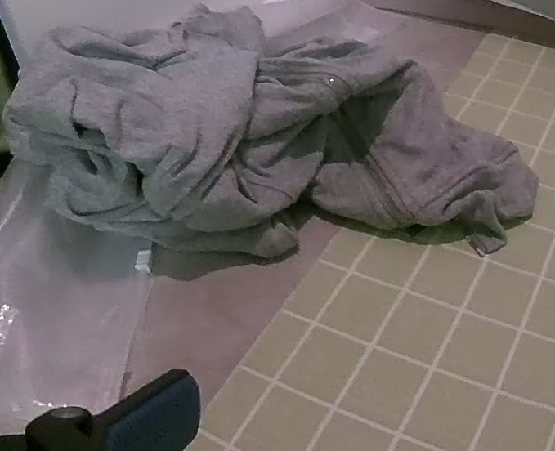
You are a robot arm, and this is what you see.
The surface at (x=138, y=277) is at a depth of 0.412 meters.
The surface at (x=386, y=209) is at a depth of 0.404 meters.
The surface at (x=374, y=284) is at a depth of 0.385 meters.
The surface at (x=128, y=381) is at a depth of 0.354 meters.
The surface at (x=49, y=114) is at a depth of 0.354 meters.
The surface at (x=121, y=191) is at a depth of 0.380 meters.
